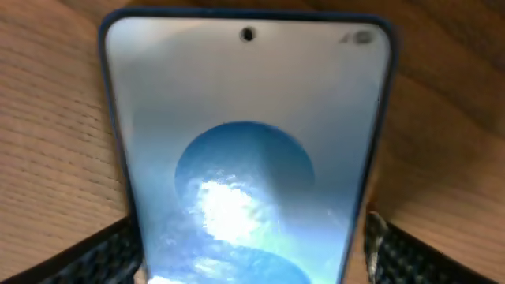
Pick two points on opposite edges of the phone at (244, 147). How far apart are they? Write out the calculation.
Real span: about 8.2 cm
Edge pixels: (118, 145), (373, 150)
Span in pixels = sqrt((373 - 118)^2 + (150 - 145)^2) = 255 px
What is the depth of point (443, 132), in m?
0.08
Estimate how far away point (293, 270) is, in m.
0.10
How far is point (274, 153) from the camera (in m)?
0.08
